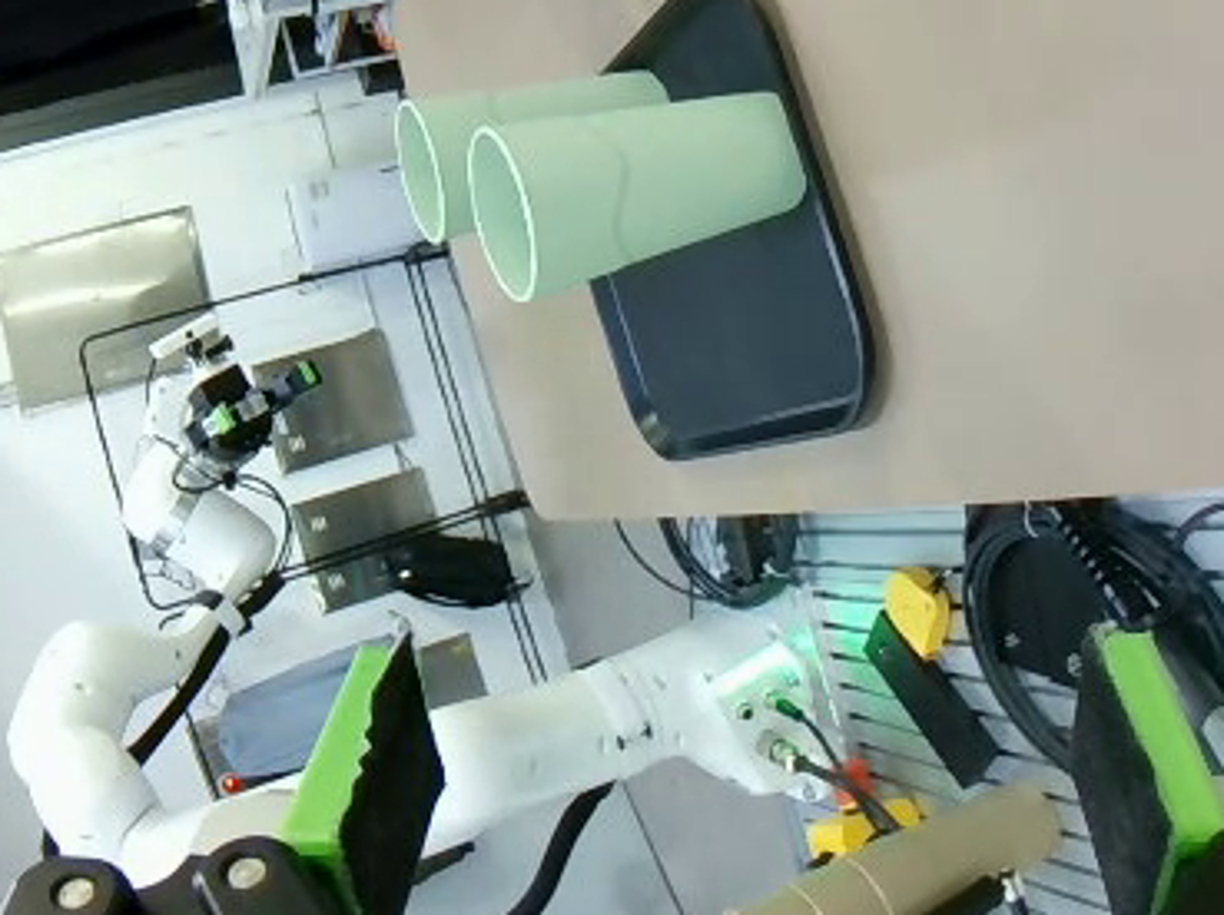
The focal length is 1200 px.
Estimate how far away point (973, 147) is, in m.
0.50
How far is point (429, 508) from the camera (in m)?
4.37
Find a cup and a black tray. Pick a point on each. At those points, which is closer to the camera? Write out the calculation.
Cup: pixel (578, 193), depth ≈ 54.6 cm
Black tray: pixel (734, 333), depth ≈ 73.7 cm
Depths: 54.6 < 73.7
Closer to the camera: cup
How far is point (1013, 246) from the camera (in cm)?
49.8
